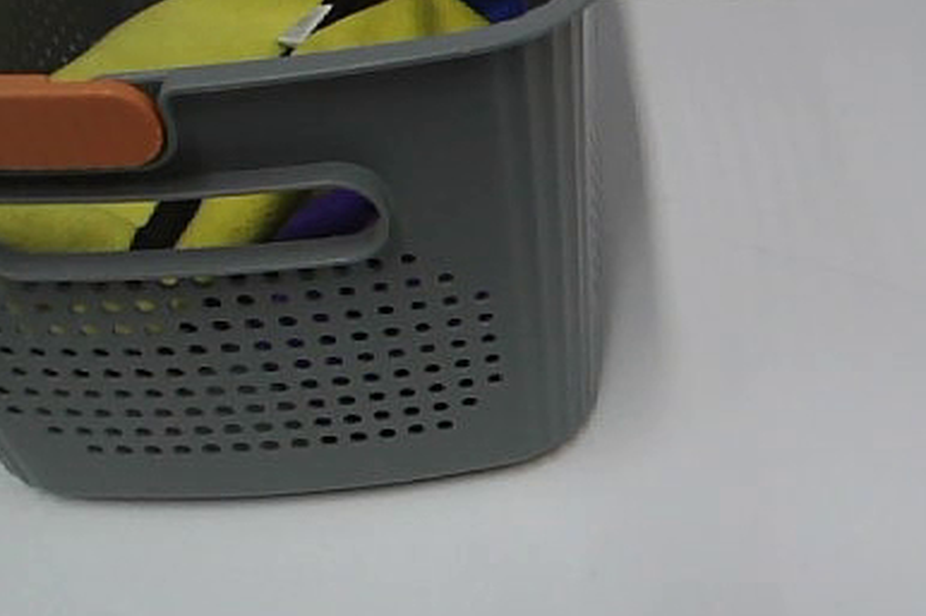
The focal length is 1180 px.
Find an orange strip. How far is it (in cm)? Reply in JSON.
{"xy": [8, 125], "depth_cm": 28.3}
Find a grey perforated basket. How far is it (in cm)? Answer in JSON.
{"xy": [286, 343], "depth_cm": 36.4}
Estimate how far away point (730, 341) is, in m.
0.478
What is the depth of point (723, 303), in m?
0.492
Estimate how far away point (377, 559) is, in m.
0.415
